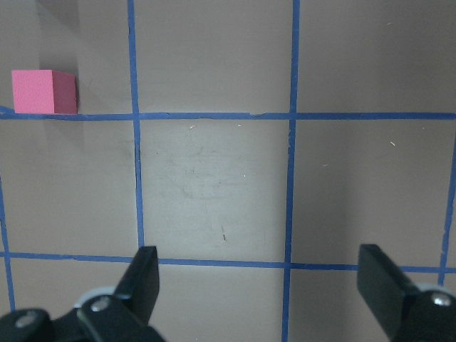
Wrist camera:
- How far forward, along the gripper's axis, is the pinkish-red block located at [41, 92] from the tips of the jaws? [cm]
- ~32.0 cm
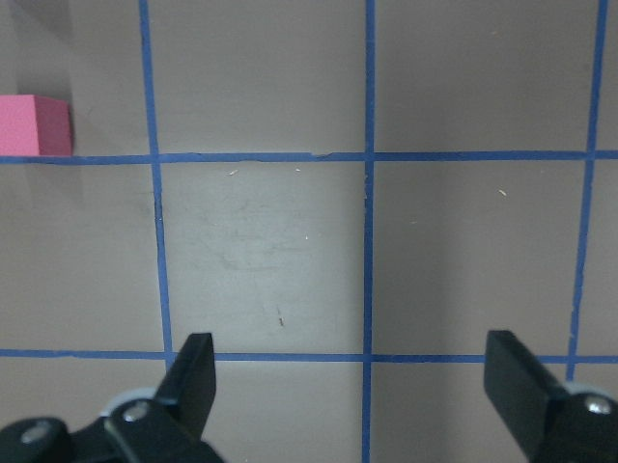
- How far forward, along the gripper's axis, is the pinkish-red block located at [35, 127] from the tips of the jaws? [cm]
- ~30.5 cm
